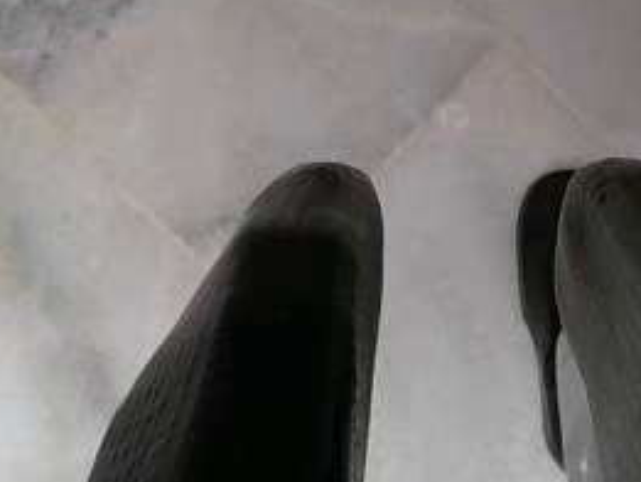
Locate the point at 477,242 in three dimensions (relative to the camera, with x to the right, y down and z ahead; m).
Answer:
(0.101, 0.000, 0.640)

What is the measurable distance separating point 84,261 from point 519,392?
0.982 feet

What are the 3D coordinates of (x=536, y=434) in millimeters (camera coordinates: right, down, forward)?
(138, 122, 644)

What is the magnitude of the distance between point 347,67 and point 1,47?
23.8cm

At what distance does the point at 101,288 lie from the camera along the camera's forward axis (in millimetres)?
689

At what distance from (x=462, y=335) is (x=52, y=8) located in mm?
350

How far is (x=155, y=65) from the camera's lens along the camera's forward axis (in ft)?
2.192

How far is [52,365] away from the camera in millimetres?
700

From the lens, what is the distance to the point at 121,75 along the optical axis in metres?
0.673

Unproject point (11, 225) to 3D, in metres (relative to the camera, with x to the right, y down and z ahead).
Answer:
(-0.208, -0.012, 0.696)

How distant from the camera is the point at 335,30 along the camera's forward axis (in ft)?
2.116

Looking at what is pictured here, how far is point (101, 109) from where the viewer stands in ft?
2.222

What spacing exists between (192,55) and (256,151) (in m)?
0.077

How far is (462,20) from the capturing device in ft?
2.064

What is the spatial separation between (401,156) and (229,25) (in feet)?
0.470

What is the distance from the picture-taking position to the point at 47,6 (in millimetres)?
678

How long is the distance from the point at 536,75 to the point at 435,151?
81 mm

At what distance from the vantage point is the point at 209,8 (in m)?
0.658
